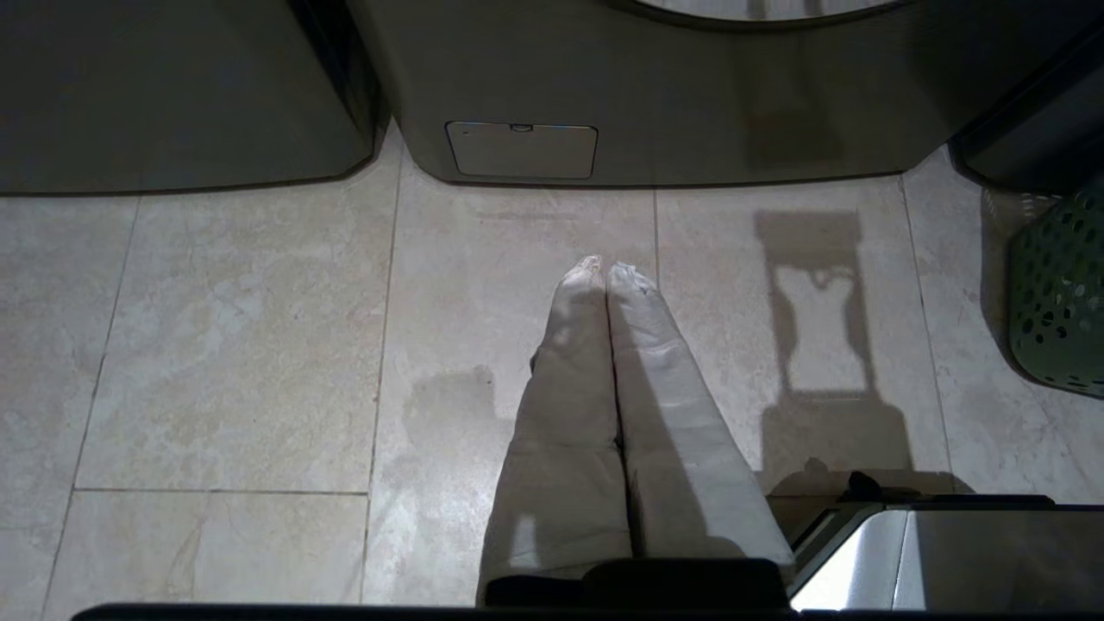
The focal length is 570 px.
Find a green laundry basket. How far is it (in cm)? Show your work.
Location: (1056, 251)
Opposite edges: (1056, 203), (1056, 386)
Size in pixels = 386 - 203 = 183 px
True size ≈ 20.9 cm
Depth = focal length · true size / size in pixels = 570 · 20.9 / 183 = 65.1 cm
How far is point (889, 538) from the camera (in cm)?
39.7
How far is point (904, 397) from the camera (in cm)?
67.3
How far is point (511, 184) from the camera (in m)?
0.75
